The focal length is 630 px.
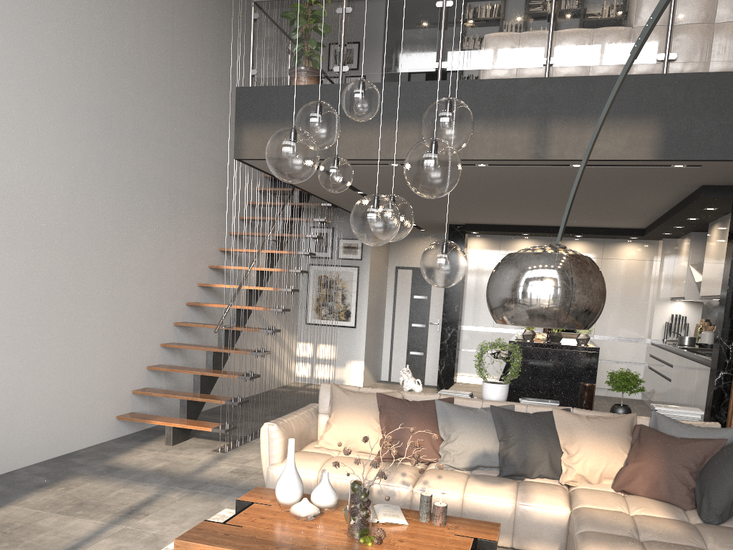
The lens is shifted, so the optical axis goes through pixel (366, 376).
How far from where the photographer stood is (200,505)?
442 centimetres

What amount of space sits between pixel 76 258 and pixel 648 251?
7.49 metres

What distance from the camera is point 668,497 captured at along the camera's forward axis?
12.5ft

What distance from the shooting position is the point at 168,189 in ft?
21.6

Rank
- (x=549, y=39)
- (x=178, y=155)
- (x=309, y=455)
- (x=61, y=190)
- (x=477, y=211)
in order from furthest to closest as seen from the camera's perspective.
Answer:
(x=477, y=211)
(x=178, y=155)
(x=61, y=190)
(x=549, y=39)
(x=309, y=455)

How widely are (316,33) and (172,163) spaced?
222 cm

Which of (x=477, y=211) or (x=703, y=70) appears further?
(x=477, y=211)

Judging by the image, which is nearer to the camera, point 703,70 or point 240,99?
point 703,70

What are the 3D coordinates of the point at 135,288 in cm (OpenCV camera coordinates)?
(-229, -87, 622)

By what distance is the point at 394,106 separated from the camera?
5056 mm

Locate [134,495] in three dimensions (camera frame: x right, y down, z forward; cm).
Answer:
(-168, 86, 454)

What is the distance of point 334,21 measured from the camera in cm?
519

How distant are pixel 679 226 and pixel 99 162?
248 inches

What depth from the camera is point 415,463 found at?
313 cm

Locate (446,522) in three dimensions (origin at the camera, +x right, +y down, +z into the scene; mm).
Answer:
(431, 784, 3382)

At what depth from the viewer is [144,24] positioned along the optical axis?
5978 millimetres

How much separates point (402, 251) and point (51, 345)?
6.92 metres

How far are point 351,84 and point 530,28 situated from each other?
116 inches

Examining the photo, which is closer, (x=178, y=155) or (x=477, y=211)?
(x=178, y=155)

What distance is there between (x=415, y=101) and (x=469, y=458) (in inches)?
113

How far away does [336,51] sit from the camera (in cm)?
521

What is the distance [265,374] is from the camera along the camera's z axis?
938 centimetres

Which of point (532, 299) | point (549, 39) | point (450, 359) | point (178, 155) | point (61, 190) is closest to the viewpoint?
point (532, 299)
